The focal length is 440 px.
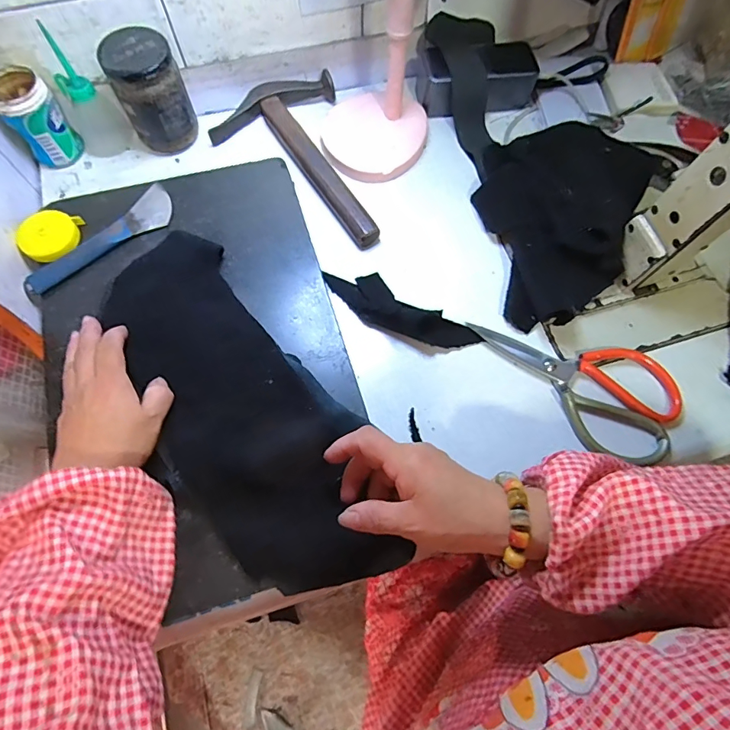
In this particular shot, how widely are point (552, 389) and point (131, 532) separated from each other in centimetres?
36.3

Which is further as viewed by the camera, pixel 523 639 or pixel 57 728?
pixel 523 639

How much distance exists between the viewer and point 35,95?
420mm

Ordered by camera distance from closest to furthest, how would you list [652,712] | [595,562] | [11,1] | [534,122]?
[652,712]
[595,562]
[11,1]
[534,122]

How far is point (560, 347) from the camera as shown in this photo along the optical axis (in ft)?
1.409

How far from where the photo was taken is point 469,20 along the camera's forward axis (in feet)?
1.711

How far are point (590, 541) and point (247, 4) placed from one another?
56.4 centimetres

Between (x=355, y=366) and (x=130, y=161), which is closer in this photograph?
(x=355, y=366)

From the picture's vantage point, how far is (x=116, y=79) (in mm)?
410

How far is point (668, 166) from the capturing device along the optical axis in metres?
0.517

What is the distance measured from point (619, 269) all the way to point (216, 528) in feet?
1.407

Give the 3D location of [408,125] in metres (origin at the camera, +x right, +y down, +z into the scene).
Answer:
(0.049, -0.273, 0.502)

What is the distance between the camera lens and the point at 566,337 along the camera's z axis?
431 millimetres

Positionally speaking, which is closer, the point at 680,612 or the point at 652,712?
the point at 652,712

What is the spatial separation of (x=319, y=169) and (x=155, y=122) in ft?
0.558

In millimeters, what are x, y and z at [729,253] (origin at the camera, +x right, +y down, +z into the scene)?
(397, -122, 479)

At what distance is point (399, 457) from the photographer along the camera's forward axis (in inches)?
11.52

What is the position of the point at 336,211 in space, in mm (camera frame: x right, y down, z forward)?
(-30, -161, 462)

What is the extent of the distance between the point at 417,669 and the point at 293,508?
200 mm

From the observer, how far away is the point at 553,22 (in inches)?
21.55

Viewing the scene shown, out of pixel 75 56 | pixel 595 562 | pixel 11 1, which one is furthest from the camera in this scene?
pixel 75 56

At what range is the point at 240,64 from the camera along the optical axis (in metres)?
0.489

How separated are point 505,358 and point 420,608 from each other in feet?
0.828
